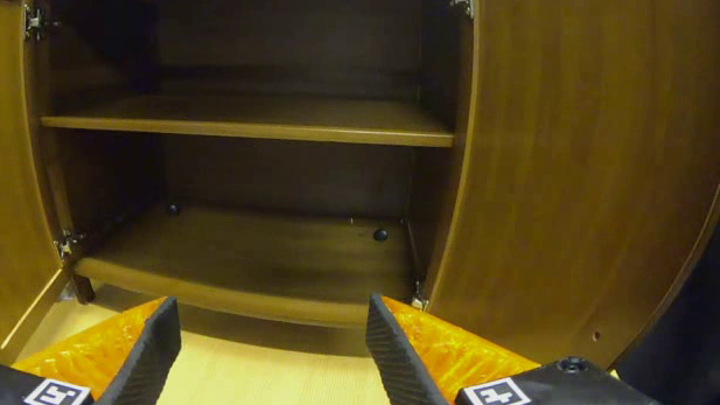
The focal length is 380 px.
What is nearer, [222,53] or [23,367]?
[23,367]

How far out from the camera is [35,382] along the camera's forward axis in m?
0.058

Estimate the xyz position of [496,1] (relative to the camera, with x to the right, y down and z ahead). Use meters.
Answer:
(0.121, -0.172, 0.248)

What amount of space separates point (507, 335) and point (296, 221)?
0.543 meters

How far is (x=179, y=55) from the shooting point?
1.874ft

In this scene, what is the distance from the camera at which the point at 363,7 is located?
21.46 inches

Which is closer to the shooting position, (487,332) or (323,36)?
(487,332)

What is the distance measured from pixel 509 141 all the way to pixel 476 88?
8.5cm

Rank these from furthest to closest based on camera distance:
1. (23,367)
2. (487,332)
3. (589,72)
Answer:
1. (487,332)
2. (589,72)
3. (23,367)

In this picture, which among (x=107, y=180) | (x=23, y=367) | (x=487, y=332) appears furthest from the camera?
(x=107, y=180)

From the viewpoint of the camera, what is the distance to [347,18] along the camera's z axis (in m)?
0.554

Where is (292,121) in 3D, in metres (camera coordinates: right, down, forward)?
(-0.070, -0.096, 0.381)

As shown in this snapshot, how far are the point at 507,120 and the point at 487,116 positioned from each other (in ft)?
0.129

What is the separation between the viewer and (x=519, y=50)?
23.0 cm

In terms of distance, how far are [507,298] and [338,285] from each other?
33.7cm

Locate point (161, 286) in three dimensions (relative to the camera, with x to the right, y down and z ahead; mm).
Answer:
(-285, 154, 492)

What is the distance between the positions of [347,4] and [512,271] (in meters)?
0.529

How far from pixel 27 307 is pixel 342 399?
0.466 m

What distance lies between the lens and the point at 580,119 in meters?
0.172

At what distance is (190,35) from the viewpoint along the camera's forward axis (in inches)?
21.88

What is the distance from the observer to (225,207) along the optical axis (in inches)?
29.60

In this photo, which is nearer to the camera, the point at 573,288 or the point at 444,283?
the point at 573,288

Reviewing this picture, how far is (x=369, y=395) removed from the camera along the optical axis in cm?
49.3
